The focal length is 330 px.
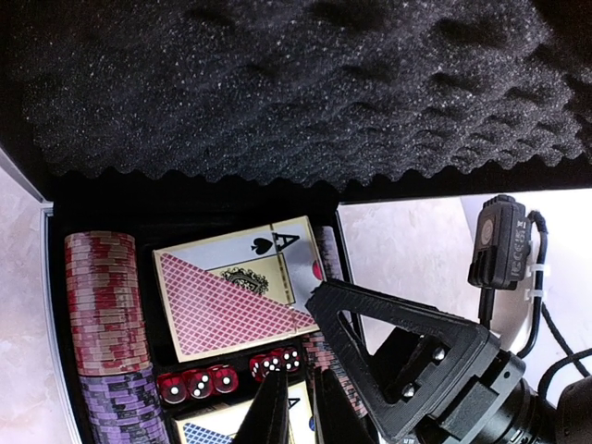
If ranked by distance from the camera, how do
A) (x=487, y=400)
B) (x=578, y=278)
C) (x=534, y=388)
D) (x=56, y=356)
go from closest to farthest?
(x=487, y=400)
(x=56, y=356)
(x=578, y=278)
(x=534, y=388)

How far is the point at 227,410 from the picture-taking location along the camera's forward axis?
0.164 meters

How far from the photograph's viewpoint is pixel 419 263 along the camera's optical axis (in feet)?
1.204

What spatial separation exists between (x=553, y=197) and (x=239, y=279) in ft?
1.718

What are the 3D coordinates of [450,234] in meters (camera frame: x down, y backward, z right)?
(0.017, -0.442, 0.225)

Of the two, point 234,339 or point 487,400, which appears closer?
point 487,400

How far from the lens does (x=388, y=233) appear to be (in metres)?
0.345

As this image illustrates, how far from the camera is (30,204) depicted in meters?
0.149

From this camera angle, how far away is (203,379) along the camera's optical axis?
168 millimetres

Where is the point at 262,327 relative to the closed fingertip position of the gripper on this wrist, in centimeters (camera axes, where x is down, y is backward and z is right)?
(0.9, -8.3, -2.1)

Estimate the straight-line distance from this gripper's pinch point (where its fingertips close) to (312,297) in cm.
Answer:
7.6

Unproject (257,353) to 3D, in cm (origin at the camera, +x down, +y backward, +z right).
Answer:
(7.9, -18.6, -2.4)

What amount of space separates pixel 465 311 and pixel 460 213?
161mm

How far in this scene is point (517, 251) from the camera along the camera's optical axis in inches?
5.99

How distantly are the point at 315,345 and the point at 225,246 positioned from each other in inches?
3.32

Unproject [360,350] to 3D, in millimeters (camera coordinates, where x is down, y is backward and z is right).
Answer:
(62, -149, 31)

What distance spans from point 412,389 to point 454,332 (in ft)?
0.102

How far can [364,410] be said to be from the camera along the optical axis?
19.5cm

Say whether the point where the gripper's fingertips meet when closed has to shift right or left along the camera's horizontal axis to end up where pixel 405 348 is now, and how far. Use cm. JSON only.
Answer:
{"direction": "right", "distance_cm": 5.5}

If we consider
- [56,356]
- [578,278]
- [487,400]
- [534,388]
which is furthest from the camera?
[534,388]

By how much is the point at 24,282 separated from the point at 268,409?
16.1cm

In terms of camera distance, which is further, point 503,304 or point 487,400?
point 503,304

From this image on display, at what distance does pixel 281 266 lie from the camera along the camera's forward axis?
184 millimetres

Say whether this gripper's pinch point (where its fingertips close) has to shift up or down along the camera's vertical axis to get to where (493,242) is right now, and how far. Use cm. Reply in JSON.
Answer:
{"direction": "up", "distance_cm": 3.9}

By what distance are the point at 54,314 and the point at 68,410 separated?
55 millimetres

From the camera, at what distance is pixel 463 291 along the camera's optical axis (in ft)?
1.386

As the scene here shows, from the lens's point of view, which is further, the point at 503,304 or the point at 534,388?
the point at 534,388
